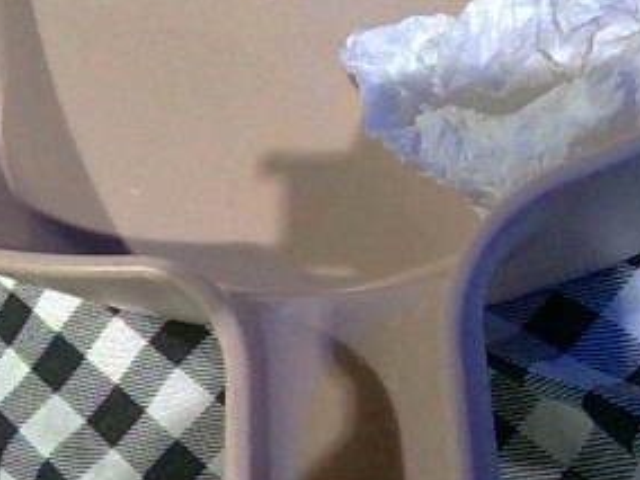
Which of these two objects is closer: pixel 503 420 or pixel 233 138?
pixel 503 420

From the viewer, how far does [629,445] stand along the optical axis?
146mm

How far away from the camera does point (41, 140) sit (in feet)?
0.707

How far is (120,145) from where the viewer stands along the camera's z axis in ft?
0.687

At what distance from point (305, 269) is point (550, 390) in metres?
0.052

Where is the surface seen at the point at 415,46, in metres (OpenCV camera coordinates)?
(0.017, -0.035, 0.174)

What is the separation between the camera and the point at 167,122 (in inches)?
8.20

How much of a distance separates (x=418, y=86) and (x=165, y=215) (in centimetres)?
6.0

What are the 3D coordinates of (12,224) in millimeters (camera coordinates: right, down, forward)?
(-67, -3, 195)

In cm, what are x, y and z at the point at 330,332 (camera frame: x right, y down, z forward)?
(0.1, 1.1, 10.5)

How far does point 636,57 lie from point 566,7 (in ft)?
0.047

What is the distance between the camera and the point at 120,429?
182 mm

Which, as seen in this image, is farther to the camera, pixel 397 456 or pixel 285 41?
pixel 285 41

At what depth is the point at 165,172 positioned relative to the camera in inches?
7.93

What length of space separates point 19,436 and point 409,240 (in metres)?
0.096

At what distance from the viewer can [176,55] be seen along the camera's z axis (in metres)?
0.217

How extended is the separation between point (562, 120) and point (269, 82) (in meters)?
0.070

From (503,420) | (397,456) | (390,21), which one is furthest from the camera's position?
(390,21)

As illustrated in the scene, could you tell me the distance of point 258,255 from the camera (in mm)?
183

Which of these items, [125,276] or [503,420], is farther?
[503,420]

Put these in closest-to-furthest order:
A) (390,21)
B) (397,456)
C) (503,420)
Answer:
1. (397,456)
2. (503,420)
3. (390,21)

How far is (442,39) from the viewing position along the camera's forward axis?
0.170 meters
